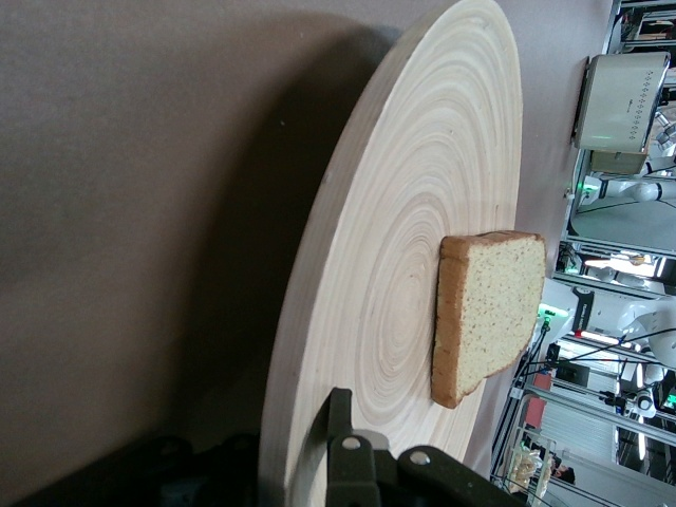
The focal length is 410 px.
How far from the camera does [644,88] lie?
1045mm

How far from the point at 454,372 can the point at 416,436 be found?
0.156 feet

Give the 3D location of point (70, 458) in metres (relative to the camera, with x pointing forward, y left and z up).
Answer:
(0.093, 0.062, -0.046)

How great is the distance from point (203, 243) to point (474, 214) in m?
0.20

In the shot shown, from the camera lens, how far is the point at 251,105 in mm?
118

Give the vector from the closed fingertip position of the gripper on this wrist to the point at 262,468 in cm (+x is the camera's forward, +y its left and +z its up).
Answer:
(-6.1, 1.0, 0.9)

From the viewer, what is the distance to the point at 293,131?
0.449 feet

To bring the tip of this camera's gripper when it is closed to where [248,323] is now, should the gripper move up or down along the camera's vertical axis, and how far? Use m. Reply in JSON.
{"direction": "up", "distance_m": 0.040}

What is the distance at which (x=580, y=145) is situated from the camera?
114.8 centimetres

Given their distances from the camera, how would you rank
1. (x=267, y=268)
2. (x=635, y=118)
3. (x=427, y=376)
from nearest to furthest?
1. (x=267, y=268)
2. (x=427, y=376)
3. (x=635, y=118)

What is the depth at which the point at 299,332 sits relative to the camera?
100 millimetres

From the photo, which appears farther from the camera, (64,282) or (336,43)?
(336,43)

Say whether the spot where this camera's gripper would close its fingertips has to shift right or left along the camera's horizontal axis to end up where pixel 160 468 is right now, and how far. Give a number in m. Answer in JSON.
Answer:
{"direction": "left", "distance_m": 0.036}

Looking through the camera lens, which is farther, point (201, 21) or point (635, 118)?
point (635, 118)

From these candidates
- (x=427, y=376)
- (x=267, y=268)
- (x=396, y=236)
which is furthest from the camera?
(x=427, y=376)

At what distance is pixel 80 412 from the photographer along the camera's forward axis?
9.2 centimetres

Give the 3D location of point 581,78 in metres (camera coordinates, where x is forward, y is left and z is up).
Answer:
(1.065, -0.631, 0.471)

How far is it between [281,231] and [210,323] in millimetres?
40

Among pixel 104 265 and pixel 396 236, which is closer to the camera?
pixel 104 265

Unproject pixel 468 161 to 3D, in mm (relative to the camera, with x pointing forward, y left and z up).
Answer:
(230, -71, 54)

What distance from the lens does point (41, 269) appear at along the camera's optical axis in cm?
7.9

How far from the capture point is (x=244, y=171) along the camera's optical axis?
12.2 cm

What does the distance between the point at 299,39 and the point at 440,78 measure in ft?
0.22

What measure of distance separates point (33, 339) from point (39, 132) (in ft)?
0.13

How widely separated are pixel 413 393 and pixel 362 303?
102mm

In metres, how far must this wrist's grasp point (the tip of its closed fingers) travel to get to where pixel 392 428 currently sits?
0.08

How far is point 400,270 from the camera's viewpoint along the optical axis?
20.5 centimetres
